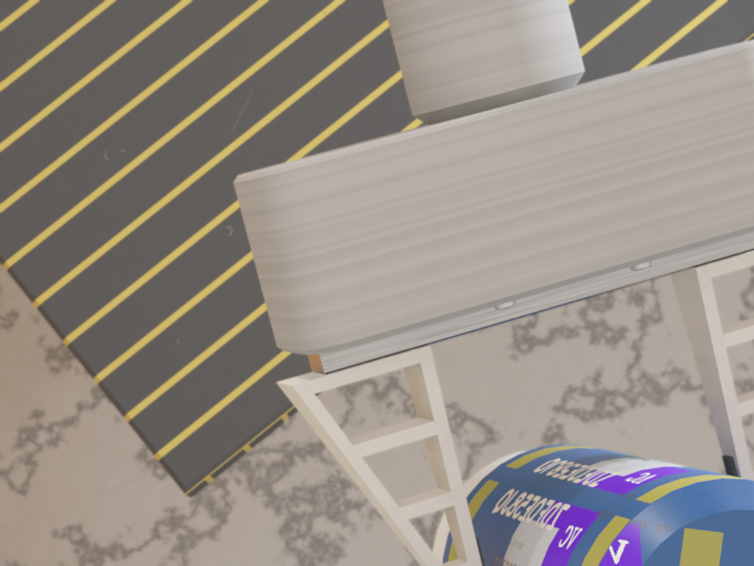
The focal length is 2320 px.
Q1. Quick check: how far is the point at column 80, row 470 from the point at column 109, row 231? Use cm.
A1. 80.3

Q2. i need the depth for the point at column 423, row 497
Use cm.
A2. 53.8

Q3. How much distance separates the camera from the point at column 556, row 538? Use cm.
A3. 51.7

Q4. Which of the point at column 537, row 502 or the point at column 80, row 470 is the shorter distance from the camera?
A4. point at column 537, row 502

Q5. Of the point at column 667, row 228 and the point at column 2, row 374, which one is farther from the camera?
A5. point at column 2, row 374

